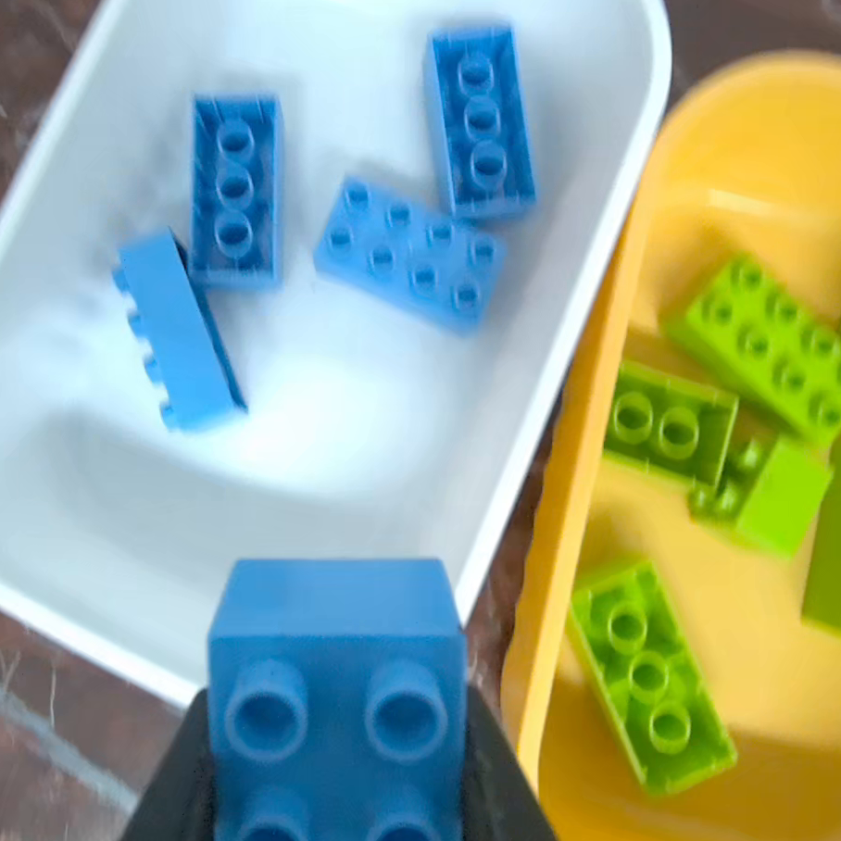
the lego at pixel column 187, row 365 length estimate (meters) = 0.064
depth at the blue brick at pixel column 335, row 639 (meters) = 0.065
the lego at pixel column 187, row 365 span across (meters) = 0.024
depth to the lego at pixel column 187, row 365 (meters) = 0.209
